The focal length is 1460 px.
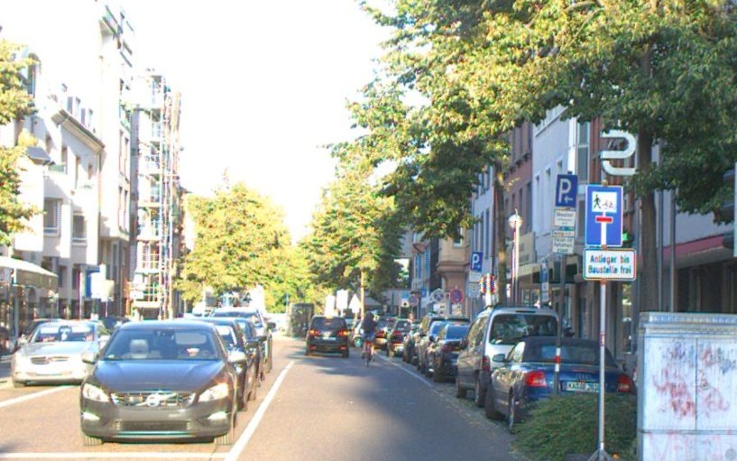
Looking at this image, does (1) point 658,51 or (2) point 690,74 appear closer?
(2) point 690,74

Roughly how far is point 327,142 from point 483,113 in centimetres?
1503

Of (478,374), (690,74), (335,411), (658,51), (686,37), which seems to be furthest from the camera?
(478,374)

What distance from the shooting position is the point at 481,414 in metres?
23.2

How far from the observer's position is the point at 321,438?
1807 centimetres

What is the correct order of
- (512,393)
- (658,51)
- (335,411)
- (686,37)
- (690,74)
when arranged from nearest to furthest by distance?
(690,74) < (686,37) < (658,51) < (512,393) < (335,411)

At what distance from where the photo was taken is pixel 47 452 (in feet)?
53.7

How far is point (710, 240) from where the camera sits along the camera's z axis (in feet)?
76.8

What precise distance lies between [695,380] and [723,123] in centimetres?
292

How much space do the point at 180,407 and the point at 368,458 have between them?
2.39 m

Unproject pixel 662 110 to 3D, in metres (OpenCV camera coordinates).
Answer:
(3.40, -1.32, 16.79)

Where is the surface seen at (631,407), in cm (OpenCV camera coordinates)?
(310, 198, 1701)

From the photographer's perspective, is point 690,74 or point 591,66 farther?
point 591,66

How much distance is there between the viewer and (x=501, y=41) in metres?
18.3

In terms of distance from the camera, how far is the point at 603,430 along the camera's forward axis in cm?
1617

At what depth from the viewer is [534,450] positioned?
1717cm

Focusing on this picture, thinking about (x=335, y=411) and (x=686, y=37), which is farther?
(x=335, y=411)

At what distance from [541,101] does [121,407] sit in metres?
6.05

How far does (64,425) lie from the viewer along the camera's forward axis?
19.8m

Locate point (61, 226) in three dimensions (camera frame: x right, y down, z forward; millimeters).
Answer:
(-13830, -141, 66639)

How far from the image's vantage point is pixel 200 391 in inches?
670

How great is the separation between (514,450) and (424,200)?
15.7 meters

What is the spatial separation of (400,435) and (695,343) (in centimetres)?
516
